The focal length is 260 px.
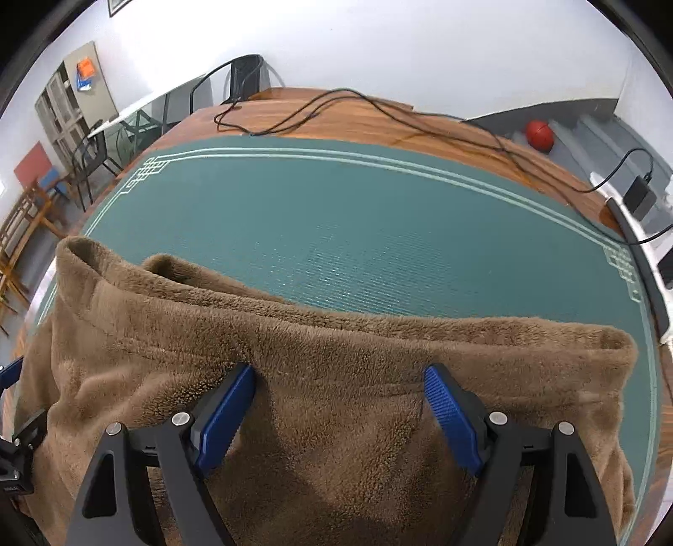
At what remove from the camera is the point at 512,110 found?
0.990 meters

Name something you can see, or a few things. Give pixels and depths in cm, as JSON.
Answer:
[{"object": "green mat", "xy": [358, 227], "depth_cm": 17.9}, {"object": "brown fleece garment", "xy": [337, 378], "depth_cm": 11.1}]

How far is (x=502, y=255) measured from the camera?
0.167 m

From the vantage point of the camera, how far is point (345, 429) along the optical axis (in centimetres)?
10.4

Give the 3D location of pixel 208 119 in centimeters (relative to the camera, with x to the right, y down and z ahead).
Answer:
(-23.4, -31.3, 33.8)

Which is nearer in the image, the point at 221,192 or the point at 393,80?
the point at 221,192

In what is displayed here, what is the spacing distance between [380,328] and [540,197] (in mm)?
258

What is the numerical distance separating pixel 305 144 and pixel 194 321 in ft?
0.725

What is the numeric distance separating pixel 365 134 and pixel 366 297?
22.6cm

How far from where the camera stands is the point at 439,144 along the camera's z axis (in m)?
0.255

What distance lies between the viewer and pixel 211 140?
10.75 inches

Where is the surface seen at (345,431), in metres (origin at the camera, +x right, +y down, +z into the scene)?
(0.002, 0.060, 0.104)

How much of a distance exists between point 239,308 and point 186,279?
0.053 metres

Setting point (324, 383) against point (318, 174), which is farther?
point (318, 174)

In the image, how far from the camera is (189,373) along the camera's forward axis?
112 millimetres

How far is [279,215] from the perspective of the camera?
0.188 m

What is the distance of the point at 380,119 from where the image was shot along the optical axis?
28.9 centimetres

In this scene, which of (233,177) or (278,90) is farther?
(278,90)
